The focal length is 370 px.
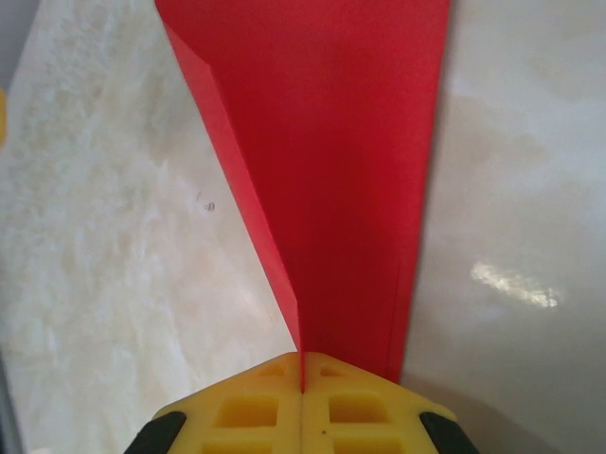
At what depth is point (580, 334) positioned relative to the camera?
68 mm

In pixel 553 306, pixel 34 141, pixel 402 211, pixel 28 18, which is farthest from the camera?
pixel 28 18

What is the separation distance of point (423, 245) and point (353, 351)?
31mm

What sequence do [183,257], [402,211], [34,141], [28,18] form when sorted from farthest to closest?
[28,18], [34,141], [183,257], [402,211]

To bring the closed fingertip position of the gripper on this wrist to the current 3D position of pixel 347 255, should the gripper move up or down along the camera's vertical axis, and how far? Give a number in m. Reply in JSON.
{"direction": "up", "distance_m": 0.029}

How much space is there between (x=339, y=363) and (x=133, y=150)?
16.2 cm

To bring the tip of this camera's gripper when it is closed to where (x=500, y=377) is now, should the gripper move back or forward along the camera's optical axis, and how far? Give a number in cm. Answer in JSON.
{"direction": "back", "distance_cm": 1.9}

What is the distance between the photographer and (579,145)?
0.074m

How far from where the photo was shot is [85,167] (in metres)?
0.227

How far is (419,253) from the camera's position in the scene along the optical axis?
0.292 ft

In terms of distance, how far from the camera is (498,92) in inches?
3.36

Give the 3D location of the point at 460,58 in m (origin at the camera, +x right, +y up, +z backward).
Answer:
(0.039, 0.043, -0.092)

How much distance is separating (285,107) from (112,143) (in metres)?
0.144

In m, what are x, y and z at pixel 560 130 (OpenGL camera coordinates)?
(0.053, 0.021, -0.076)

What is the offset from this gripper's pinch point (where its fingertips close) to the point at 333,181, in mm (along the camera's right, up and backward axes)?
(8, 49, -8)

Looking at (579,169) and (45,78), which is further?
(45,78)

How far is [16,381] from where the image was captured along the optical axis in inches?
9.02

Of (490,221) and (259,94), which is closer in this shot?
(490,221)

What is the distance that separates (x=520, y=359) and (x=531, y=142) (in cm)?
4.5

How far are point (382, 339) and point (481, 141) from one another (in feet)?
0.170

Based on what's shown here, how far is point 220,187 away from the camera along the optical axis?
0.464 ft

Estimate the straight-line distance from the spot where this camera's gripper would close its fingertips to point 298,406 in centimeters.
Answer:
2.9

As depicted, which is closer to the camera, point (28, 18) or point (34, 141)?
point (34, 141)

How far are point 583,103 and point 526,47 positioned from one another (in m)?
0.019

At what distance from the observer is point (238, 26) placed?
12.4 cm

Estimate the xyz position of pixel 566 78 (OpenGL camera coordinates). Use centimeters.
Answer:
(5.5, 3.2, -7.7)

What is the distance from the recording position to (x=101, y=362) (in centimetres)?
17.0
